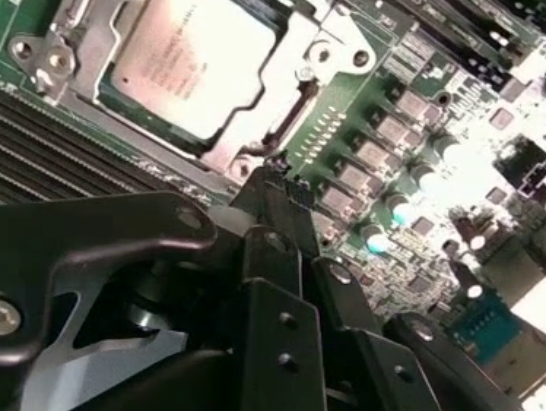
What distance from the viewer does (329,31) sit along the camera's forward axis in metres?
0.186

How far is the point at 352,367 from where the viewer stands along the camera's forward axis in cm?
9.6

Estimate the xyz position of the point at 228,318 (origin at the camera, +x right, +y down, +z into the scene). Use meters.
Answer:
(-0.008, 0.019, 0.098)

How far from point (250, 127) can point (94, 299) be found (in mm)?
109

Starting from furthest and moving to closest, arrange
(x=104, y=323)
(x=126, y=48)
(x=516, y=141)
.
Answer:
1. (x=516, y=141)
2. (x=126, y=48)
3. (x=104, y=323)

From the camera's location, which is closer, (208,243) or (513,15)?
(208,243)

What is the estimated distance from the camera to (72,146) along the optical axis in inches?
7.78

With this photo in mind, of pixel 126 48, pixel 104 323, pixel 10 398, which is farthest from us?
pixel 126 48

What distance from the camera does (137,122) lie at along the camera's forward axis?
0.195 meters

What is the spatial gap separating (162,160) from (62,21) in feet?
0.181

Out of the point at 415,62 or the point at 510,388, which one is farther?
the point at 510,388

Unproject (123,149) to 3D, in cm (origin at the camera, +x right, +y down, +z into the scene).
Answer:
(-5.2, -1.9, 20.0)

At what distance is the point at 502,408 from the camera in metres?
0.102

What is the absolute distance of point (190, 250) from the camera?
0.106 m

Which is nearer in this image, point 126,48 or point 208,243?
point 208,243

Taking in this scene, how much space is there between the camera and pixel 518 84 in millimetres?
180

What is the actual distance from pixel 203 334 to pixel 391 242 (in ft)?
0.428

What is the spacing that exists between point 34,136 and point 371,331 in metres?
0.141

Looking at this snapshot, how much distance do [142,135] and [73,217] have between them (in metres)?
0.107

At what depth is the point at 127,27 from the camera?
177 millimetres

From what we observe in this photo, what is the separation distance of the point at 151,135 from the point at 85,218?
0.106 m

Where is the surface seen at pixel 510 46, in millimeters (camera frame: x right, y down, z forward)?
(71, -48, 181)

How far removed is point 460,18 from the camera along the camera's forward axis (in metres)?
0.185
